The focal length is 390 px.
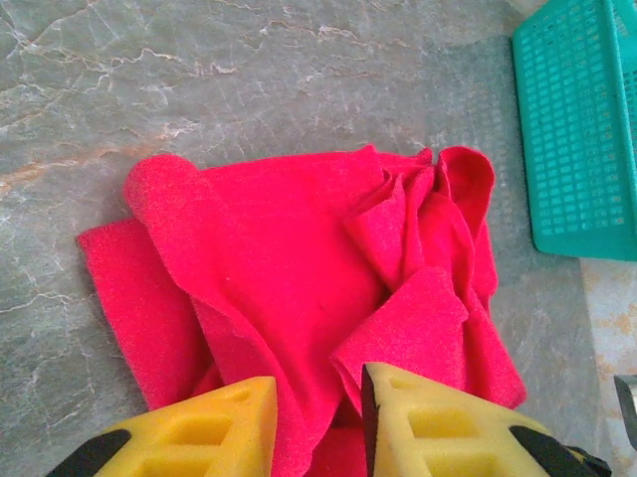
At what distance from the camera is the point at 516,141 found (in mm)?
457

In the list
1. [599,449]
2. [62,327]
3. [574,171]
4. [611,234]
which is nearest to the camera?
[62,327]

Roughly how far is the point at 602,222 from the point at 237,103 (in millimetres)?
370

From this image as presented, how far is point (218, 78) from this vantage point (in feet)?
0.672

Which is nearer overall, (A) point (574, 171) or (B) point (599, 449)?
(A) point (574, 171)

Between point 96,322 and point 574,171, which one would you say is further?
point 574,171

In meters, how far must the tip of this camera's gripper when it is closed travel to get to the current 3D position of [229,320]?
0.064

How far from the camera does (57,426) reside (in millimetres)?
142

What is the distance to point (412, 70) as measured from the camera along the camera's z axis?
330 millimetres

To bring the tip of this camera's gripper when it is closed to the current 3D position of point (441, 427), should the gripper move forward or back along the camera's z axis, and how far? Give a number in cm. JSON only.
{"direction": "back", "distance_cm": 2.2}

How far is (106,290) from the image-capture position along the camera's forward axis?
15.3 cm

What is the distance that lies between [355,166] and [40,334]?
0.519 ft

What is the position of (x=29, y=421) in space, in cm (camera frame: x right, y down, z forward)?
(-10.0, 6.5, 13.7)

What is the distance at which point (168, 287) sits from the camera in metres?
0.162

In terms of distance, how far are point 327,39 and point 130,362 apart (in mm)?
231

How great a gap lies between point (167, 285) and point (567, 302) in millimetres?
523

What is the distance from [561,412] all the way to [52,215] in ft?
1.741

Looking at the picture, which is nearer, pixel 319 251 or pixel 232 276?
pixel 232 276

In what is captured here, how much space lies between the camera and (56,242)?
0.488 ft

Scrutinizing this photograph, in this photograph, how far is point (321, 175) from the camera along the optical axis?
20.2 cm

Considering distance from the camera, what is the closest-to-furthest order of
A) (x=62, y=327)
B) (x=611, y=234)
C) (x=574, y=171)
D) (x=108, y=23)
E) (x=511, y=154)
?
(x=62, y=327) < (x=108, y=23) < (x=611, y=234) < (x=574, y=171) < (x=511, y=154)

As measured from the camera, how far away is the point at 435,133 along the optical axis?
340 millimetres

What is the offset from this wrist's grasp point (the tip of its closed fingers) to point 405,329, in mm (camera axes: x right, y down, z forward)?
(34, 0, 57)

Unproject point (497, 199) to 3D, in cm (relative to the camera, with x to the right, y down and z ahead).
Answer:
(19.0, -4.2, 40.4)

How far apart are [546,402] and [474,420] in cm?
44.8

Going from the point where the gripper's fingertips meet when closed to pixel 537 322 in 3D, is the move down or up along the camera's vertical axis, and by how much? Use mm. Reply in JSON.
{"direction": "down", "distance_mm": 58}

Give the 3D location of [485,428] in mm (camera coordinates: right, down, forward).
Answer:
(28, 31, 63)
